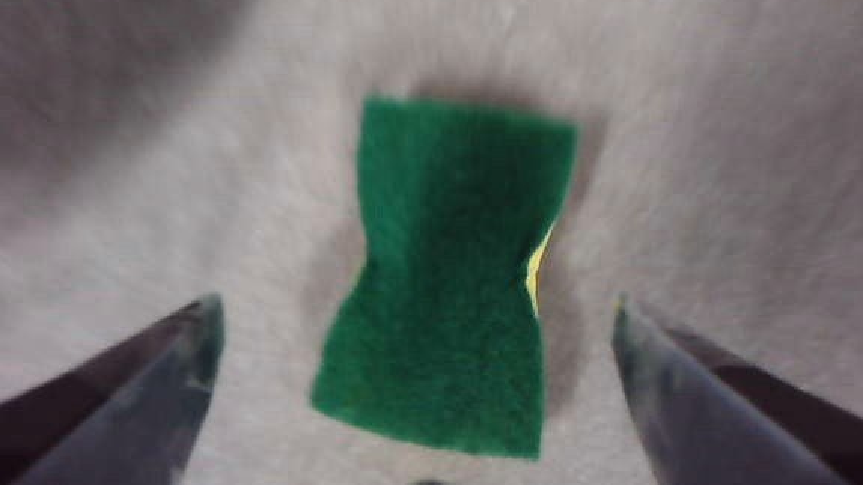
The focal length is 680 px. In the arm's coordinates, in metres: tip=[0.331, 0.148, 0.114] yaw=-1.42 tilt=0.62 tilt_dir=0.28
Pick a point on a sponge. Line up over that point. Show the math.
Sponge: at (448, 274)
Going straight down, the gripper lands at: (438, 324)
Error right in the image ≈ 0.003 m
Error up in the image ≈ 0.015 m
Image right, in the arm's axes = (cos(yaw), sin(yaw)) = (cos(-1.42), sin(-1.42)) = (0.150, -0.989)
Image up, in the arm's axes = (-sin(yaw), cos(yaw)) = (0.989, 0.150)
Move = error right × image right + error up × image up = 0.003 × (0.150, -0.989) + 0.015 × (0.989, 0.150) = (0.015, -0.001) m
New position = tip + move = (0.331, 0.148) + (0.015, -0.001) = (0.346, 0.147) m
Distance to move = √(0.015² + (-0.001)²) = 0.015 m
Lined up already (within 0.02 m)? 0.015 < 0.02, so yes
